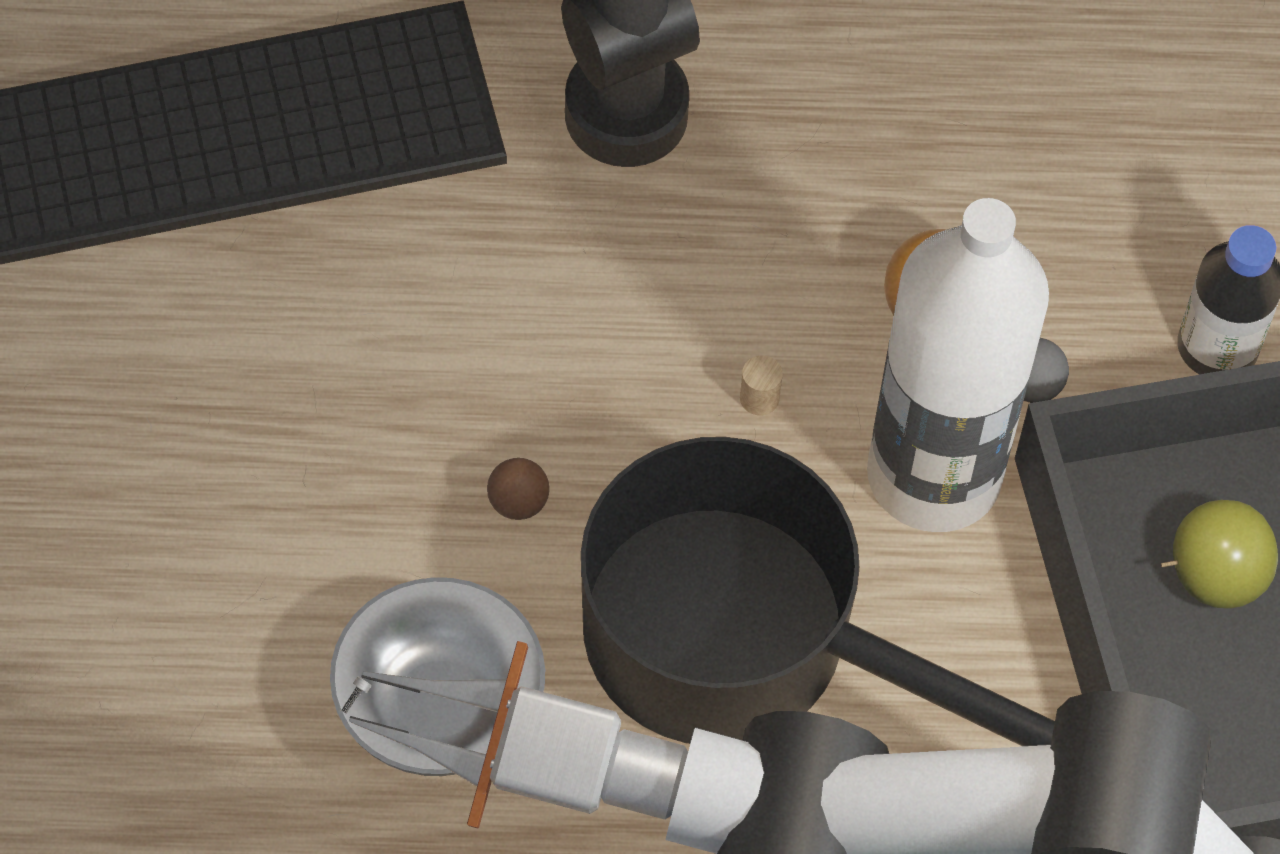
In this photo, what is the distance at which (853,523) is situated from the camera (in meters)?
2.30

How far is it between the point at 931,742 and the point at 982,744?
3.2 centimetres

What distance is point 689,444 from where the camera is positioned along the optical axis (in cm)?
221.4

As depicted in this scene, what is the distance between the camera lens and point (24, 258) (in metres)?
2.37

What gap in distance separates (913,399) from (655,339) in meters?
0.25

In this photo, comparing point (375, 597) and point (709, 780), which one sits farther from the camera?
point (375, 597)

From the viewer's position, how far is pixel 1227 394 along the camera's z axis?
7.471 feet

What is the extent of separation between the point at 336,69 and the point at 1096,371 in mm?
552

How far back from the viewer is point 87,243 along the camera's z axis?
237.1cm

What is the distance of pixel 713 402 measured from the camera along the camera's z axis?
2.33 meters

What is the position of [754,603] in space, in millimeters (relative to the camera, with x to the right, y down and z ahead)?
(72, 112, 2263)

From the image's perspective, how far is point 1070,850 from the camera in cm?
184.2

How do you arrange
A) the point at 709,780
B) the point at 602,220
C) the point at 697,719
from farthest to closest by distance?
the point at 602,220 → the point at 697,719 → the point at 709,780

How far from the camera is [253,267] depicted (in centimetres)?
237.3

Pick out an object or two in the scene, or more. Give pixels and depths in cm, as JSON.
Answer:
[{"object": "cylinder", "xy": [761, 385], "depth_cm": 230.4}, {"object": "bottle", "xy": [956, 371], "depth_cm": 211.0}]

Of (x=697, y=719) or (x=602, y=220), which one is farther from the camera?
(x=602, y=220)

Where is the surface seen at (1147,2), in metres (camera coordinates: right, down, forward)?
(0.354, -0.296, 2.494)

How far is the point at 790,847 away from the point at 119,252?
0.71m
